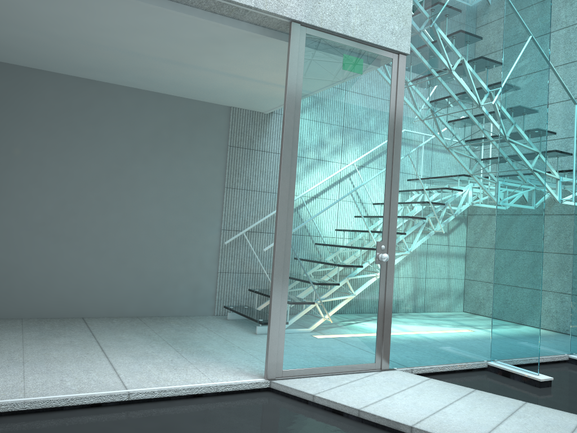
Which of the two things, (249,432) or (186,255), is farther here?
(186,255)

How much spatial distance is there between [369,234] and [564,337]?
214cm

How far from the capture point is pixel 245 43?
3190 millimetres

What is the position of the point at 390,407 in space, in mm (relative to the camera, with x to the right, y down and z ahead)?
(499, 1020, 2449)

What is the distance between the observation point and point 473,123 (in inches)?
141

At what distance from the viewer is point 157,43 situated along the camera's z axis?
3.30 m

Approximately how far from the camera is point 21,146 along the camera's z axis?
3977 mm

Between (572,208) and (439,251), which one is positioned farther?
(572,208)

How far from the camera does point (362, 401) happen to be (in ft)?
8.24

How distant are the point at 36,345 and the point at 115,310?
1131mm

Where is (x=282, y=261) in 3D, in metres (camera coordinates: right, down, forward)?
(-0.03, 0.35, 2.82)

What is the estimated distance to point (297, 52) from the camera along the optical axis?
291cm

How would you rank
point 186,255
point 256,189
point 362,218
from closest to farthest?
point 362,218 < point 186,255 < point 256,189

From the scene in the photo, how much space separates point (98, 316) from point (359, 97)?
9.29 feet

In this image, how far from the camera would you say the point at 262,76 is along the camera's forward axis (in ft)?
12.6

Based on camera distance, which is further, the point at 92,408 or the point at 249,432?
the point at 92,408

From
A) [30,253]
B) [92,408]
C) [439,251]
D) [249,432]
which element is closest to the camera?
[249,432]

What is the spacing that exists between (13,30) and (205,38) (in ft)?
4.16

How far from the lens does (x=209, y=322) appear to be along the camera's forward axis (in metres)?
4.35

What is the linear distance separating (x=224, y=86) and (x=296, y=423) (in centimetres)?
278

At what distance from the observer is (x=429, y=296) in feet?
11.0

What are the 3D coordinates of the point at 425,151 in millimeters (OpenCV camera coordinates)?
(921, -322, 3367)

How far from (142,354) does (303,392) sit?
111 centimetres
